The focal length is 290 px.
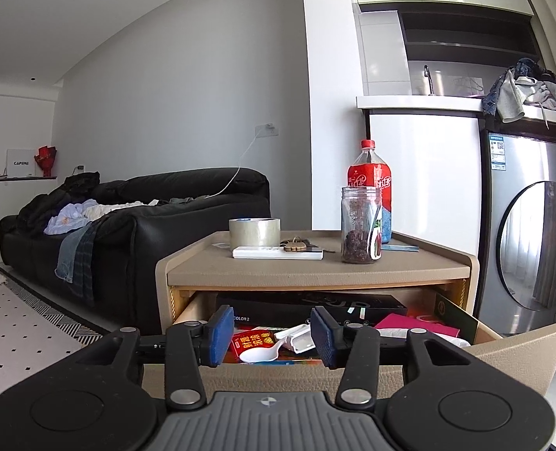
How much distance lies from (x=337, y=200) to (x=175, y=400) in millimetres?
1276

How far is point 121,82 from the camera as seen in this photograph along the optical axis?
2.44 m

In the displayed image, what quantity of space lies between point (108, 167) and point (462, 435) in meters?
3.19

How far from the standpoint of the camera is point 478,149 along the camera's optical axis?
2.991ft

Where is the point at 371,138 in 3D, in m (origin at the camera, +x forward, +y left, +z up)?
(1.096, -0.372, 0.349)

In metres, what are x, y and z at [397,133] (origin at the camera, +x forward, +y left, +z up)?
(1.050, -0.471, 0.368)

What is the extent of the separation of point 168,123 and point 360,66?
165.2cm

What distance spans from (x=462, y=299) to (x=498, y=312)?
0.83m

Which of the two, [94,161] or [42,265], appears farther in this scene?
[94,161]

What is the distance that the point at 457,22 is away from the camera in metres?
1.20

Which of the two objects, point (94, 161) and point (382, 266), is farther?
point (94, 161)

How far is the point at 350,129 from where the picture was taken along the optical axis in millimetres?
1233

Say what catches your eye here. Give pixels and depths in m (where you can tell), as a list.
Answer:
- white counter (420, 104): 0.987 m
- white spoon (260, 355): 0.295 m
- tan bedside cabinet (314, 270): 0.367 m
- red bottle (373, 173): 0.554 m
- tape roll (254, 232): 0.488 m
- black box (310, 303)

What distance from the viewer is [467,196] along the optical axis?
37.48 inches

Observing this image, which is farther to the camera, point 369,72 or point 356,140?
point 369,72

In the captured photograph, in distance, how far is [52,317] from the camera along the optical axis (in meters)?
1.09

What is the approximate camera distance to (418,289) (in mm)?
435

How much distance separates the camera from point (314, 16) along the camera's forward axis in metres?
1.23
